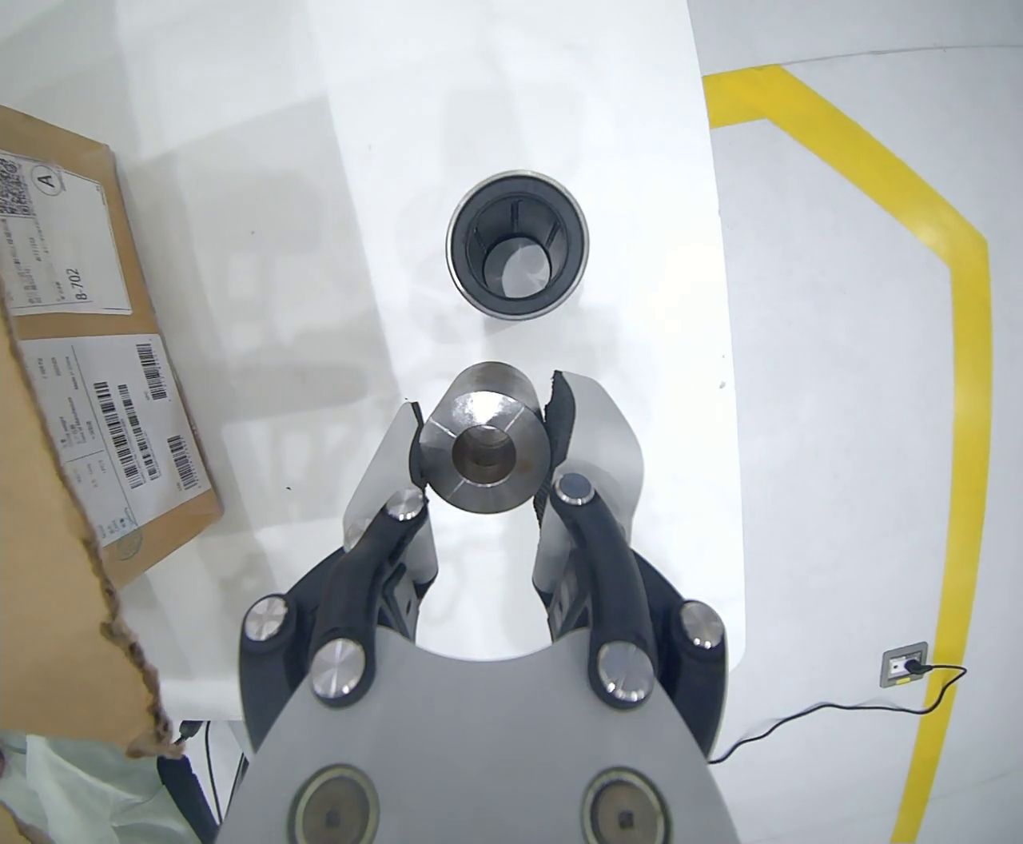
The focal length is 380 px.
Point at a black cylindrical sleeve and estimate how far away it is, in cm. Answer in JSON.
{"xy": [519, 248], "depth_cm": 19.9}
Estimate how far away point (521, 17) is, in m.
0.174
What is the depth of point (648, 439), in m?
0.216
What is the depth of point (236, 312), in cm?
21.9
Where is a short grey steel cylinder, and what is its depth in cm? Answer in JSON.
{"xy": [487, 451], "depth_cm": 10.4}
